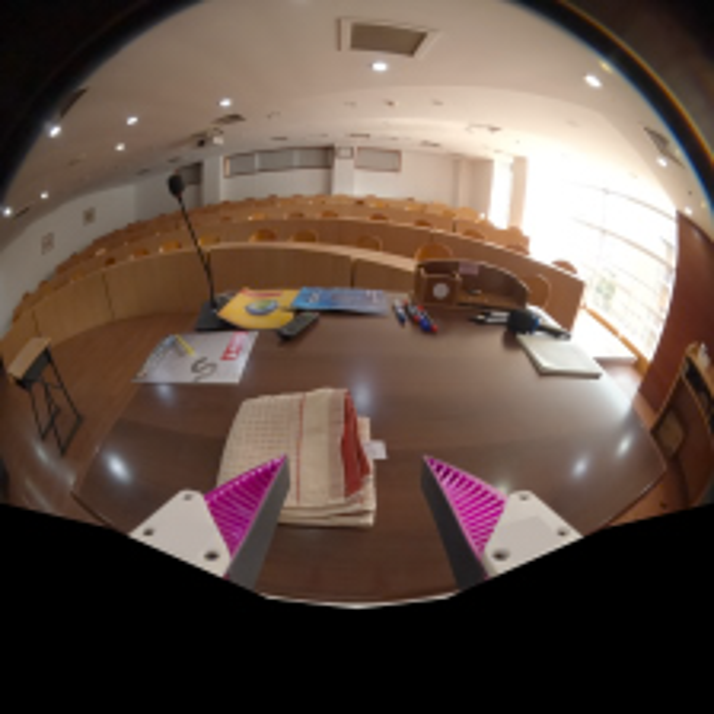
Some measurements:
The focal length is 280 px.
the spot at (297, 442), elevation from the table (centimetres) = 3.1
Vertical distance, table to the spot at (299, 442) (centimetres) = 3.1
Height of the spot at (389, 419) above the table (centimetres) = 0.0
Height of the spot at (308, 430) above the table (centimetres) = 3.9
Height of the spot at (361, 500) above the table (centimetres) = 2.4
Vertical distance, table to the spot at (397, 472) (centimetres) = 0.0
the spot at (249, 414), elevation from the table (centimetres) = 4.3
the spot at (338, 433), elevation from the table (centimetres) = 4.5
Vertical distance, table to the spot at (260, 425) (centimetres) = 4.0
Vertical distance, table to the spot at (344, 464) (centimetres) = 3.7
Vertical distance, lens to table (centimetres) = 32.4
